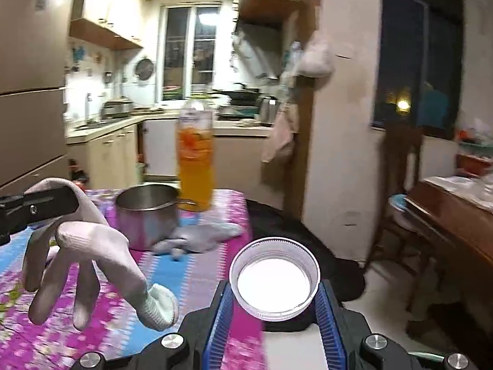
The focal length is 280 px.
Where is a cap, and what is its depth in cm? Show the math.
Location: (274, 279)
Endpoints: (256, 240), (295, 316)
Span in the image = √((295 − 256)² + (316 − 240)²) = 85 px
Actual span ≈ 4.1 cm
Depth = focal length × actual span ÷ span in the image = 280 × 4.1 ÷ 85 = 13.5 cm
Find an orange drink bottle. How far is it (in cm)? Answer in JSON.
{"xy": [195, 160], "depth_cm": 61.6}
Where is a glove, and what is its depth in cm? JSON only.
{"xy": [101, 252], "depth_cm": 15.3}
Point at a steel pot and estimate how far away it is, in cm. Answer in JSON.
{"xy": [147, 220], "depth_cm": 47.4}
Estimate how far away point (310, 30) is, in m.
1.243
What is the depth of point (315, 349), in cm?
119.9
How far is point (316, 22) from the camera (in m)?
1.207
